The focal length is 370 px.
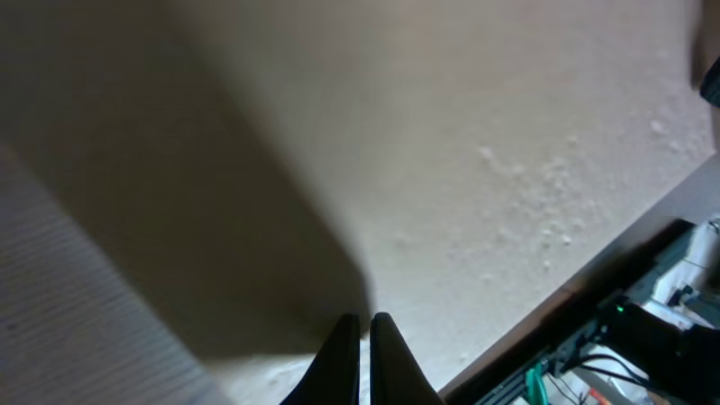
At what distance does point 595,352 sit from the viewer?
1.490 ft

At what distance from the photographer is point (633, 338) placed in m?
0.406

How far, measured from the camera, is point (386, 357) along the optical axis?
0.225 feet

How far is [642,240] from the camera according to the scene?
1.541ft

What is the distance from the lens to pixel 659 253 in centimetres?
48.6
